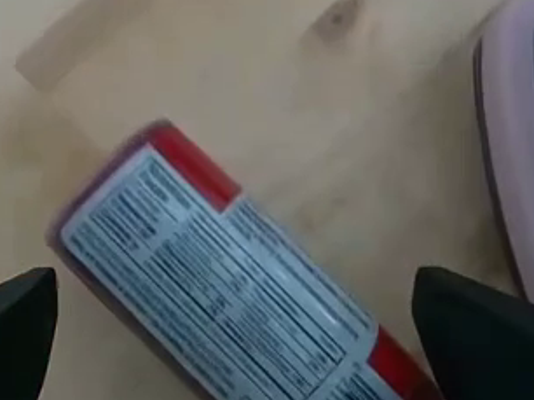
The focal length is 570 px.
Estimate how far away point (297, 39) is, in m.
0.141
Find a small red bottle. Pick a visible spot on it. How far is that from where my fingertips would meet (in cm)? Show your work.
Where the fingertips would meet: at (240, 287), depth ≈ 11.0 cm
Small red bottle: at (246, 327), depth ≈ 9.9 cm
Forward = object depth - fingertip depth = 9.9 - 11.0 = -1.1 cm
Right of the fingertips ≈ 0.0 cm
Down from the fingertips ≈ 0.5 cm
Straight-line distance = √(forward² + right² + down²) = √((-1.1)² + 0.0² + 0.5²) = 1.2 cm
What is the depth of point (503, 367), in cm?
8.2
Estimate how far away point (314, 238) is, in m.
0.133
